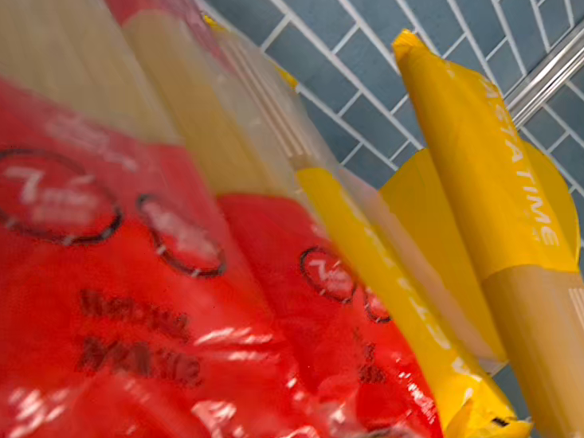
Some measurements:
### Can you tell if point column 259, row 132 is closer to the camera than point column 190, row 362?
No

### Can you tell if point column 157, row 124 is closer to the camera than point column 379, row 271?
Yes

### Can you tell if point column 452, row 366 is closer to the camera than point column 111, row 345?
No

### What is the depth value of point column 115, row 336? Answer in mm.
93

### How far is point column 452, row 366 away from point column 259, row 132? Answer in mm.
118

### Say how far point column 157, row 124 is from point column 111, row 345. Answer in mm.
78

